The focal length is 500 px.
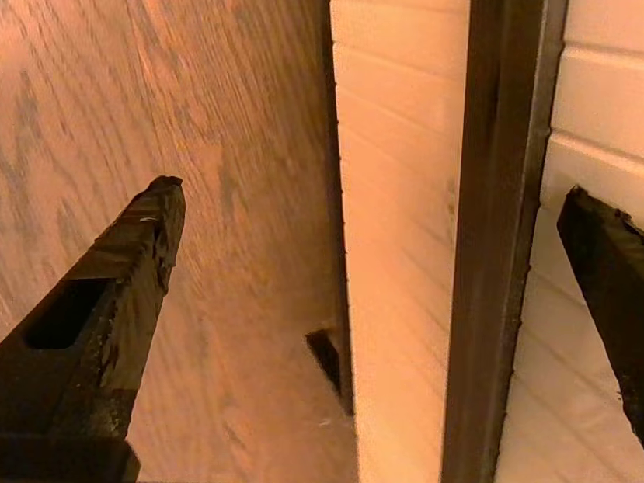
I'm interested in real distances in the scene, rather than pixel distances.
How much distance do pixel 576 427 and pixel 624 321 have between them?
0.213 feet

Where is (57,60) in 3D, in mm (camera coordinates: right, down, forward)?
(-168, -115, 315)

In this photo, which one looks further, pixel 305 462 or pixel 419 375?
pixel 305 462

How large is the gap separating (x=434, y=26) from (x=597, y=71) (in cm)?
7.4

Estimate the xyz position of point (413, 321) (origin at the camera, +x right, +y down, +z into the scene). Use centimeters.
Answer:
(4.5, 3.9, 24.6)

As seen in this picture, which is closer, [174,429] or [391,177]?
[391,177]

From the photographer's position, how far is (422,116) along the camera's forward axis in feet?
0.63

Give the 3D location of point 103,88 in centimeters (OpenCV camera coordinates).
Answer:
(-14.5, -10.2, 33.2)

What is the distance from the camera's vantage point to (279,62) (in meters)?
0.37

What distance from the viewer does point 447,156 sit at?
0.18 m

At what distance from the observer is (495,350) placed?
15.9 cm

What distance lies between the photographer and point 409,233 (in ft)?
0.74

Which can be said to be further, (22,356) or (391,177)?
(391,177)

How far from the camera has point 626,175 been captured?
0.11m

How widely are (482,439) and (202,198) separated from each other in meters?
0.28

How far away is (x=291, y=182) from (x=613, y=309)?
333 millimetres

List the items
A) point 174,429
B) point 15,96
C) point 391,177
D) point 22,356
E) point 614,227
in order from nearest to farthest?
point 22,356 < point 614,227 < point 391,177 < point 15,96 < point 174,429

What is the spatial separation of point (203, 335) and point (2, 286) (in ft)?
0.53

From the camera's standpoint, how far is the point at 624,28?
3.92 inches

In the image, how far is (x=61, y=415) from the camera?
6.3 centimetres

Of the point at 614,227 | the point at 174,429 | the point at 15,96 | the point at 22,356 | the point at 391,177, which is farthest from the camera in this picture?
the point at 174,429

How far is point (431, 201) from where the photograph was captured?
200 millimetres

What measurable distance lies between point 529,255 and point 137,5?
0.29 meters
